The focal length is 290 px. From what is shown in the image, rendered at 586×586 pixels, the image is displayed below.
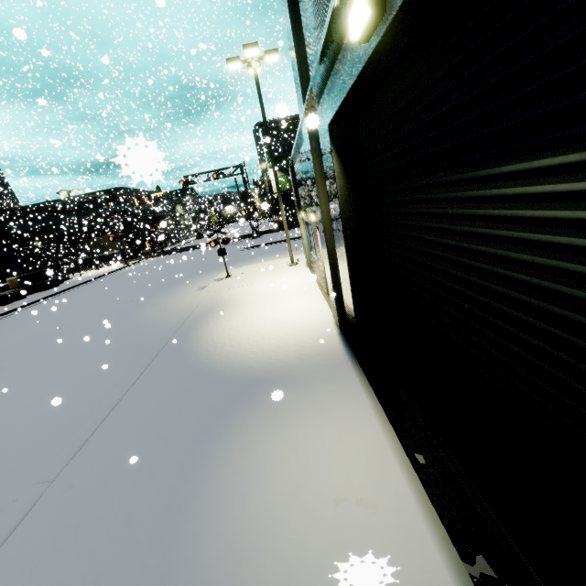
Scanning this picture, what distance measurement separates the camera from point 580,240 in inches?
58.3

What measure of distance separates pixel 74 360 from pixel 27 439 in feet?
13.8

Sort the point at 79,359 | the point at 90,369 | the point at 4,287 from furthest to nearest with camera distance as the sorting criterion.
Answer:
the point at 4,287
the point at 79,359
the point at 90,369

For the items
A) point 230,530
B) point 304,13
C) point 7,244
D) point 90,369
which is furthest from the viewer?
point 7,244

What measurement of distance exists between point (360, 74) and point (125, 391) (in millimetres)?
7090

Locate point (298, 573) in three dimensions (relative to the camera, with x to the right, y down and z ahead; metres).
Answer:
(0.05, 2.56, 2.68)

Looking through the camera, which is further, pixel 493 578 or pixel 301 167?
pixel 301 167

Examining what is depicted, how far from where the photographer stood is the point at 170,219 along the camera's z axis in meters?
64.8

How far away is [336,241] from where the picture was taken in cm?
649

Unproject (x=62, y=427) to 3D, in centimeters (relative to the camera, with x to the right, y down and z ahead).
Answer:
(-480, 280, 611)

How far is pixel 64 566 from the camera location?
10.3ft

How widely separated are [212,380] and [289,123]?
47.1 m

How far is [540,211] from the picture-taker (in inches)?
66.0

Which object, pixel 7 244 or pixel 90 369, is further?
pixel 7 244

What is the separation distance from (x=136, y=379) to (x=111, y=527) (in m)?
3.83

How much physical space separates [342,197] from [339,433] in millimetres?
3978

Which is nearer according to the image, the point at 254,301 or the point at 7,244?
the point at 254,301

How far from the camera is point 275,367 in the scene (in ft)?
20.4

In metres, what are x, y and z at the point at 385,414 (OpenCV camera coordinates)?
(1.44, 1.87, 4.53)

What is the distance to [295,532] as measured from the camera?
3018mm

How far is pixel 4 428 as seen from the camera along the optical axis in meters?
6.48

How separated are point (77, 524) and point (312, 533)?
2944 millimetres

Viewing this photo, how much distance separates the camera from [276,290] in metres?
12.0
